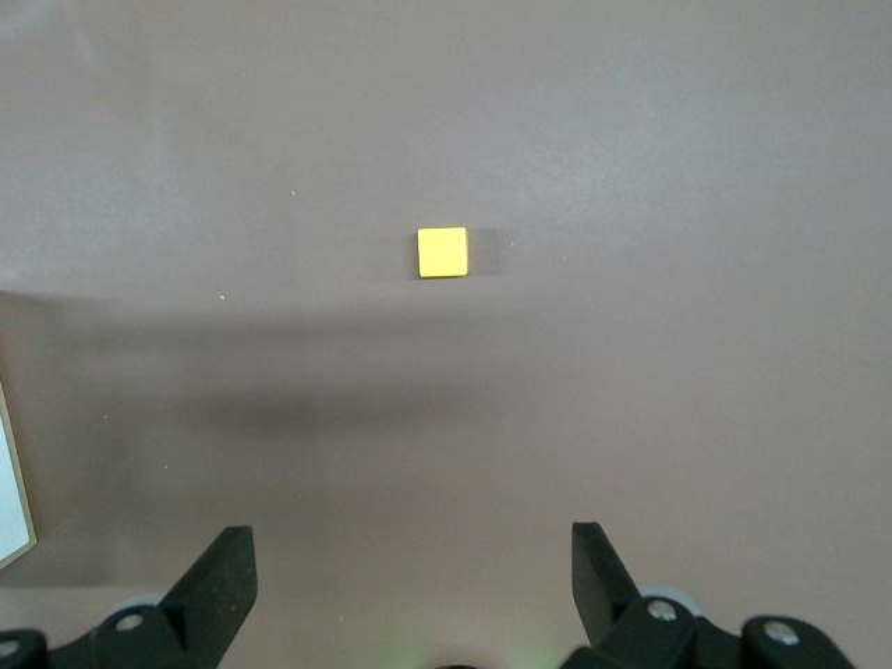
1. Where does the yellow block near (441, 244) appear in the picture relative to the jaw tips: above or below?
above
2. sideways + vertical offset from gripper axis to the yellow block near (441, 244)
right 0.6 cm and up 10.9 cm
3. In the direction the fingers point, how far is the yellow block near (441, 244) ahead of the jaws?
43.3 cm
